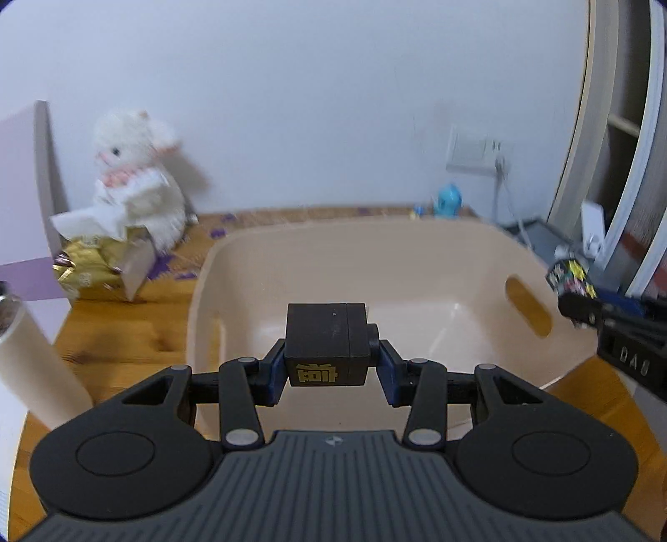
Suppose the plush lamb leans over sideways onto the black cube at pixel (327, 344). Which side of the plush lamb should be propped, right or left, camera's view? Format: JSON
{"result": "right"}
Should I advise someone starting from the black cube at pixel (327, 344) to search to the left in the image for the plush lamb? Format: JSON
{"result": "yes"}
If an editor dragged the two together until they overlapped, respecting occlusion by depth, which of the black cube at pixel (327, 344) or the plush lamb would stay fully visible? Format: JSON
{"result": "the black cube"}
If a photographer sorted just the black cube at pixel (327, 344) and the plush lamb into near and far layers, would the black cube at pixel (327, 344) go in the foreground or the background? Format: JSON
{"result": "the foreground"}
If fog creeps into the image from the top edge, which of the plush lamb or the gold packet at pixel (86, 266) is swallowed first? Format: JSON
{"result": "the plush lamb"}
